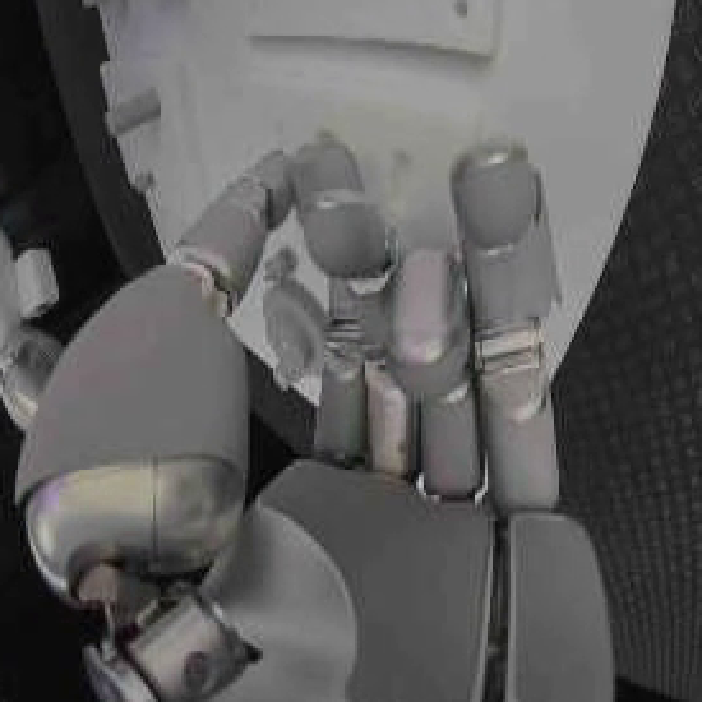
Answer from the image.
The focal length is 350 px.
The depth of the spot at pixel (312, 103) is 12 centimetres.
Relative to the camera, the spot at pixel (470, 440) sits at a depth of 9 centimetres.
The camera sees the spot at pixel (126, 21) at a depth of 17 centimetres.
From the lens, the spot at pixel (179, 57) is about 16 centimetres away.
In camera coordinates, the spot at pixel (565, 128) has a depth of 9 centimetres.
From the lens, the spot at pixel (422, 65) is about 10 centimetres away.
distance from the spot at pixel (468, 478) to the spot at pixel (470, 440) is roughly 1 centimetre
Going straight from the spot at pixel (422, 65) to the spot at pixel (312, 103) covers 5 centimetres.
